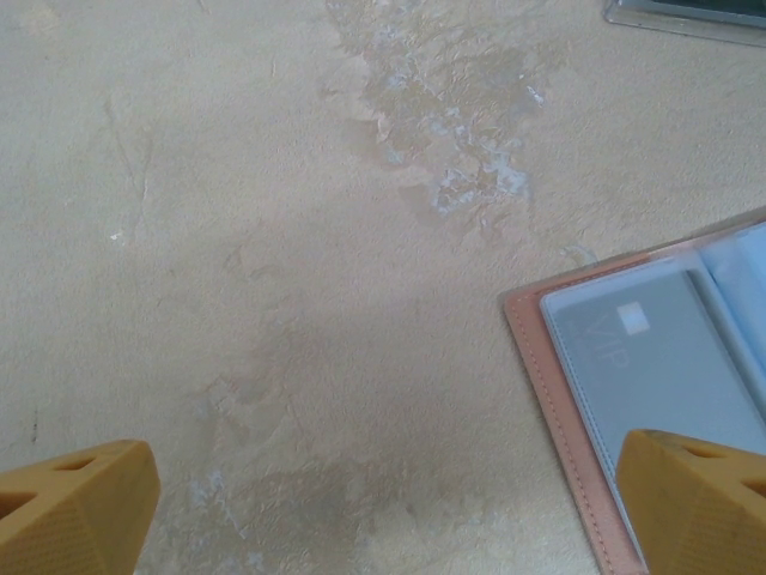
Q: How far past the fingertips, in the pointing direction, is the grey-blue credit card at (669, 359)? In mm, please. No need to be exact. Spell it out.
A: sixty-seven millimetres
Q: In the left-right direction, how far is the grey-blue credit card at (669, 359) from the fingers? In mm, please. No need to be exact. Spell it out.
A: right: one hundred two millimetres
